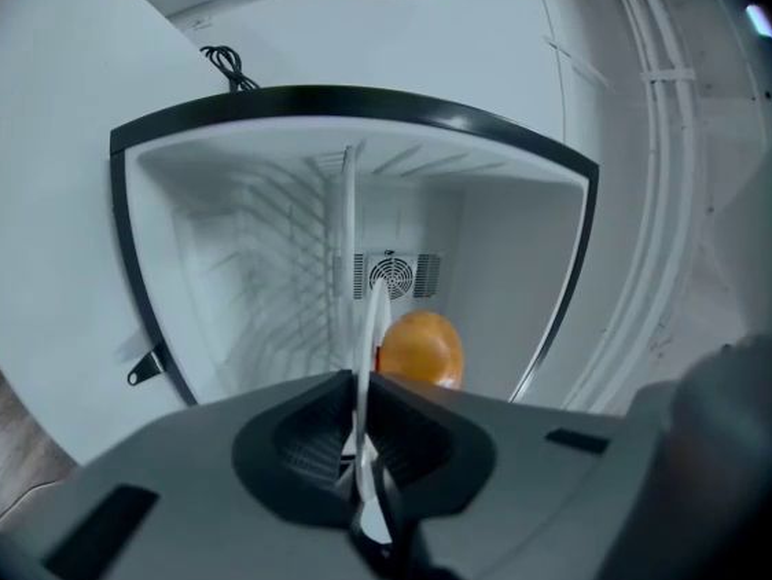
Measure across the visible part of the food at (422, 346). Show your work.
Physical size ≈ 5.3 cm
Opposite edges: (383, 337), (464, 356)
Apparent size = √((464 − 383)² + (356 − 337)²) = 83 px
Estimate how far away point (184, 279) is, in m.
0.17
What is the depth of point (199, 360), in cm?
18.2
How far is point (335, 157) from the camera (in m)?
0.18
